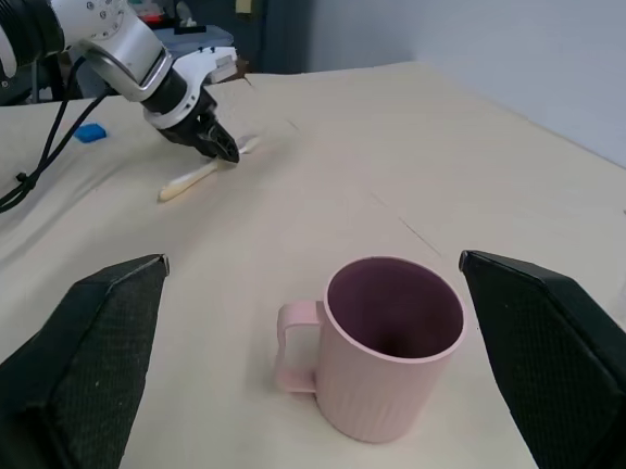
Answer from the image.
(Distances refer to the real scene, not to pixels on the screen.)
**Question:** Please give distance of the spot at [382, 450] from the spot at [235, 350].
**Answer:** 124 mm

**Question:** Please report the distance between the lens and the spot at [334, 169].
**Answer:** 559 mm

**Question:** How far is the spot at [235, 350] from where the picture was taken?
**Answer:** 321 mm

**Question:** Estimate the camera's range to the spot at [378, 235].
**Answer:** 457 mm

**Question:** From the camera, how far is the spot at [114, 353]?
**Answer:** 71 mm

